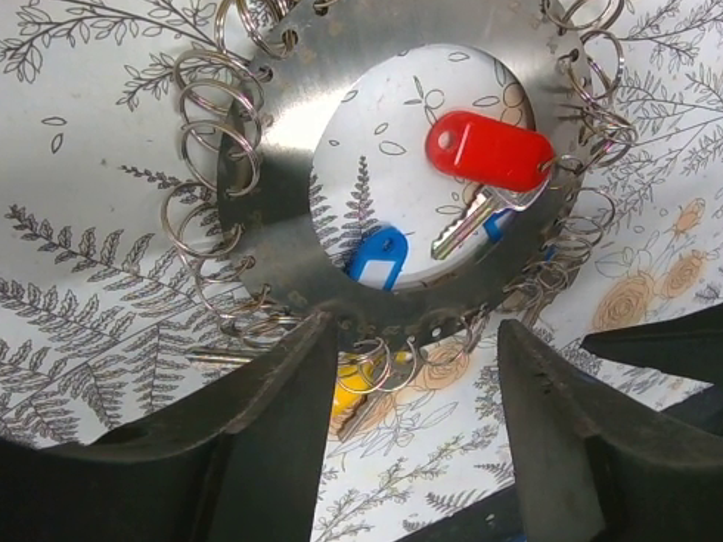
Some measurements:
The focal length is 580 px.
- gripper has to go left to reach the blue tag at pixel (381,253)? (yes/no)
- Yes.
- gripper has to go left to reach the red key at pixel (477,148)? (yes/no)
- No.
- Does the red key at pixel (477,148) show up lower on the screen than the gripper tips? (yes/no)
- No.
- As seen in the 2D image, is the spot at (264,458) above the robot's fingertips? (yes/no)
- No.
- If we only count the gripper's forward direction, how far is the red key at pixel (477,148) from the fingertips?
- Approx. 7.1 cm.
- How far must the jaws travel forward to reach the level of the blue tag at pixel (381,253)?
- Approx. 4.8 cm.
